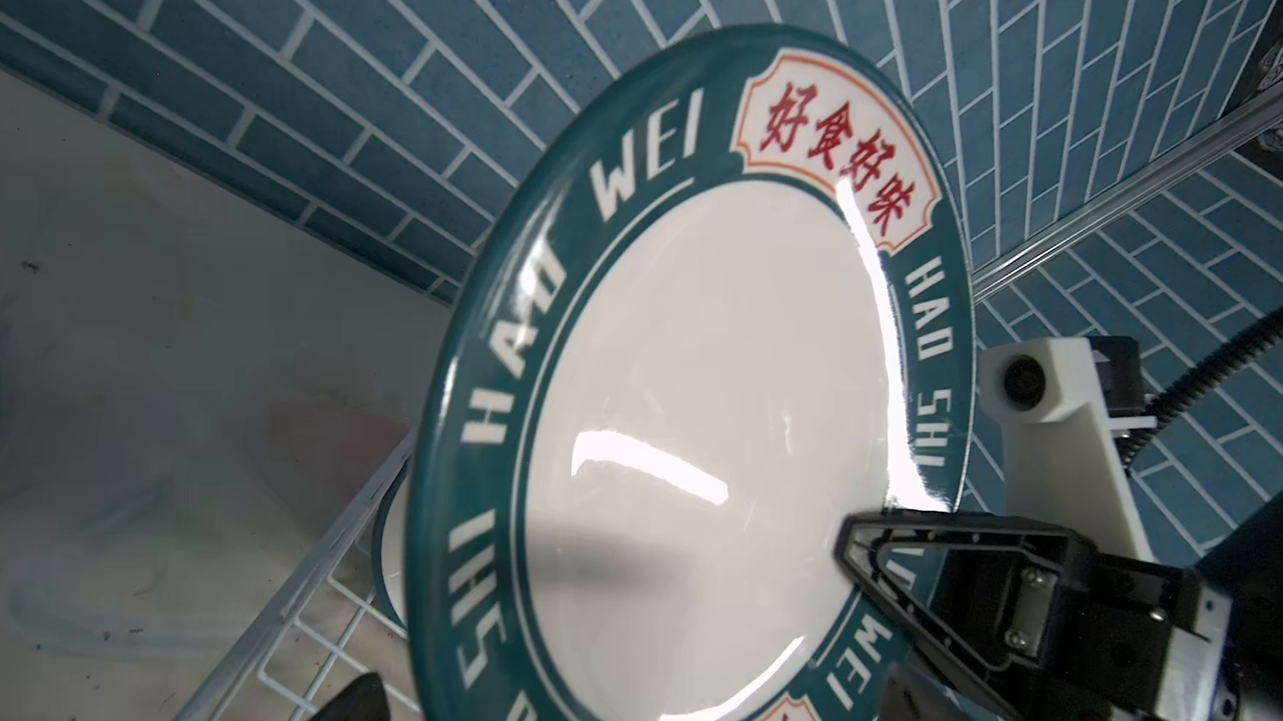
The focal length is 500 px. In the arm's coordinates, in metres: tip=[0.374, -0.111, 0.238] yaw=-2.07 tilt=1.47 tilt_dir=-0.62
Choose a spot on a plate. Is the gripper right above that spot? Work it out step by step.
Plate: pixel (706, 368)
Going straight down, the gripper lands at: (569, 717)
Gap right in the picture ≈ -0.012 m (measured in the arm's xy plane; from this camera angle, the point appears right of the landing spot)
Gap up in the picture ≈ 0.056 m
Picture right, in the arm's axes = (cos(yaw), sin(yaw)) = (cos(-2.07), sin(-2.07)) = (-0.479, -0.878)
Picture up, in the arm's axes = (-sin(yaw), cos(yaw)) = (0.878, -0.479)
Move = gap right × picture right + gap up × picture up = -0.012 × (-0.479, -0.878) + 0.056 × (0.878, -0.479) = (0.055, -0.016) m
Target = tip + move = (0.374, -0.111) + (0.055, -0.016) = (0.429, -0.127) m
Distance to move = √(0.055² + (-0.016)²) = 0.057 m
Lined up (within 0.02 m)? 0.057 ≥ 0.02, so no
